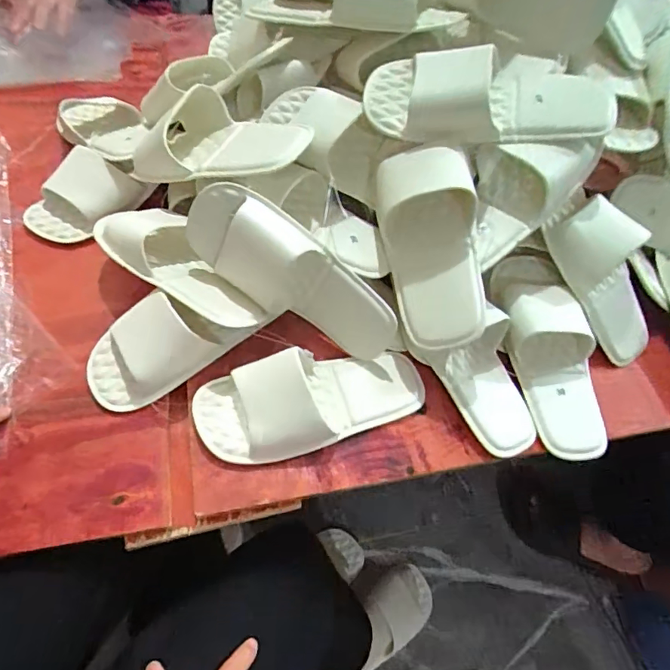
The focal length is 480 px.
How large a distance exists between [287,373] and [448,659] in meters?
0.652

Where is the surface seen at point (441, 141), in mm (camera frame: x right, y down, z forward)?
(107, -193, 474)

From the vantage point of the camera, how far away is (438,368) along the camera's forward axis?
1.666 feet

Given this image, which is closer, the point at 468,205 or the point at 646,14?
the point at 468,205

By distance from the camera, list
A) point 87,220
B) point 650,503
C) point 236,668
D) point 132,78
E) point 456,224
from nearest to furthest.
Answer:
point 236,668, point 456,224, point 87,220, point 132,78, point 650,503

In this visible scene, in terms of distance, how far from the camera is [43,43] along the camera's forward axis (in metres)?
0.738

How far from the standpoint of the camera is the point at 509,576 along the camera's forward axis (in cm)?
86.5

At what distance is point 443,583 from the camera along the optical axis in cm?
85.5

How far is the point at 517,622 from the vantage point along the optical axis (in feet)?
2.727

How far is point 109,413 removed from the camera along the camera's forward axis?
468mm

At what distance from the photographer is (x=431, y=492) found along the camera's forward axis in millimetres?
923

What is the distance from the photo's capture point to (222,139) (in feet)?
1.768

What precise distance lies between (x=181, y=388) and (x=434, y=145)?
356mm

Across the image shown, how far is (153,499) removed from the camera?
0.435 metres

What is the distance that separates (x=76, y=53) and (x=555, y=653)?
1.243 meters

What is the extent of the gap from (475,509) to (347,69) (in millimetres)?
778

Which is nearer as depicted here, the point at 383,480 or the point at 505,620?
the point at 383,480

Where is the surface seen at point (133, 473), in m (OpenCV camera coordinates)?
(-0.187, 0.129, 0.443)

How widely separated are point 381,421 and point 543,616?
0.626m

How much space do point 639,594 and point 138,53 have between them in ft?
4.093

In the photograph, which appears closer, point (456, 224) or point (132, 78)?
point (456, 224)

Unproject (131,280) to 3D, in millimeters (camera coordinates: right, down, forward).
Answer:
(-231, -62, 539)

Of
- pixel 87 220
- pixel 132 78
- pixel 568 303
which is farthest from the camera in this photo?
pixel 132 78
